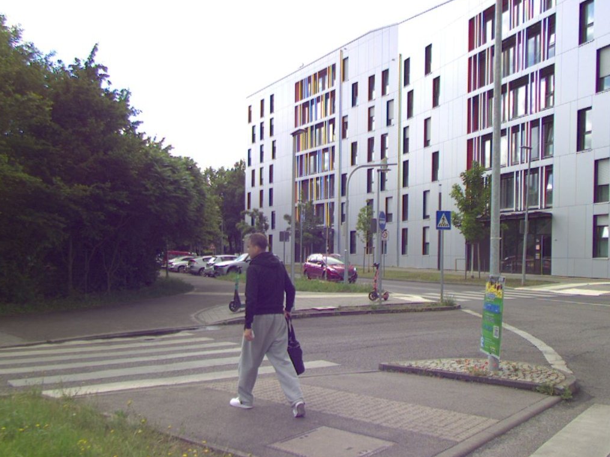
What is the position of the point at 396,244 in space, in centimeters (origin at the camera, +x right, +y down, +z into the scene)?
(800, 137, 5244)

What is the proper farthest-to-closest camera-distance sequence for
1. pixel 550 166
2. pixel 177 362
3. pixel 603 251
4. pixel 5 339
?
pixel 550 166, pixel 603 251, pixel 5 339, pixel 177 362

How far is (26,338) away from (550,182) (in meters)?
32.3

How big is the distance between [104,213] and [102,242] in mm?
1282

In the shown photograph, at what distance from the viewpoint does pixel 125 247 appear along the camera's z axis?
72.6 feet

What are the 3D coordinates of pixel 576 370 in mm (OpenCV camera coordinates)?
(3728, 1886, 8242)

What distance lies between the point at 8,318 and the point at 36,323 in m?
1.13

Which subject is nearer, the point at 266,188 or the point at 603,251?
the point at 603,251

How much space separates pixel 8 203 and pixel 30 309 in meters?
3.03

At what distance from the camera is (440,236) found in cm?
4334

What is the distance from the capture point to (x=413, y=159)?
50321 millimetres

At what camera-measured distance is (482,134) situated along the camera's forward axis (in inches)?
1643

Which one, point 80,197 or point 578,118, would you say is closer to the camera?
point 80,197

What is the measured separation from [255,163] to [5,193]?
62543mm

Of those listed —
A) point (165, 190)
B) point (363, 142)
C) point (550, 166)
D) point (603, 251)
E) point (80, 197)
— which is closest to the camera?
point (80, 197)

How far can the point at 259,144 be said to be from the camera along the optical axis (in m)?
77.3

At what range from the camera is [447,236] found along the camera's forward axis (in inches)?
1778

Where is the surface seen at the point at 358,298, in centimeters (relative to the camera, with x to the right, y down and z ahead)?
(181, 230, 2024)

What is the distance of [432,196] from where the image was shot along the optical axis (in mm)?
47430

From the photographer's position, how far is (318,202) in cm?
6557

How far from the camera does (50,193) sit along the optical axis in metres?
15.9

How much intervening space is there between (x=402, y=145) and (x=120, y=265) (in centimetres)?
3473

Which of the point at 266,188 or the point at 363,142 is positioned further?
the point at 266,188
